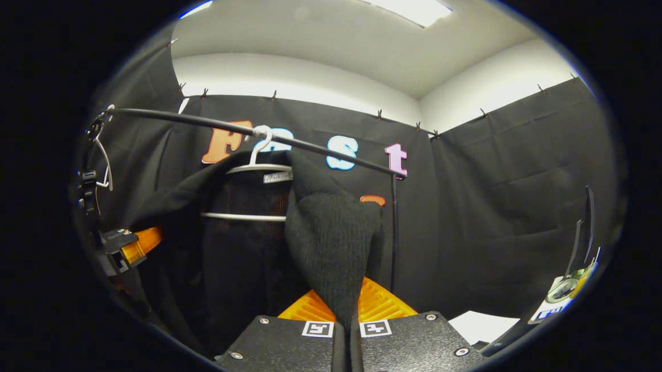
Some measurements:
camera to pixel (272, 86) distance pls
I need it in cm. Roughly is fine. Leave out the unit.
140
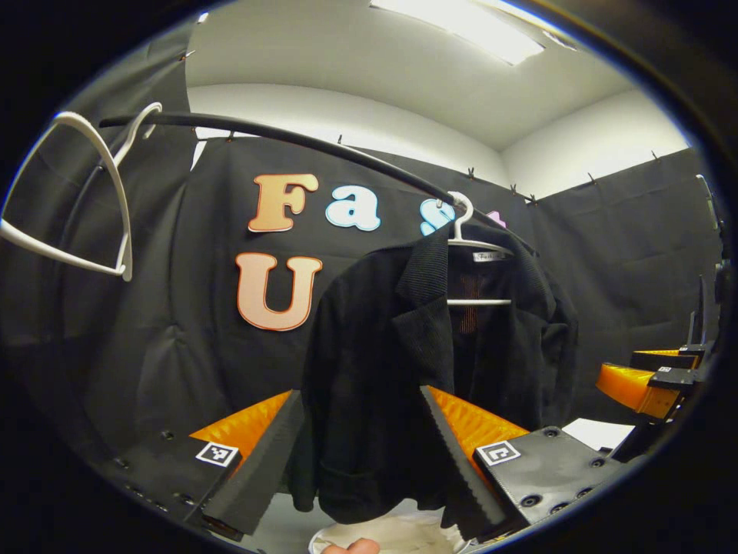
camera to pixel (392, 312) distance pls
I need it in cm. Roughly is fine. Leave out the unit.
31
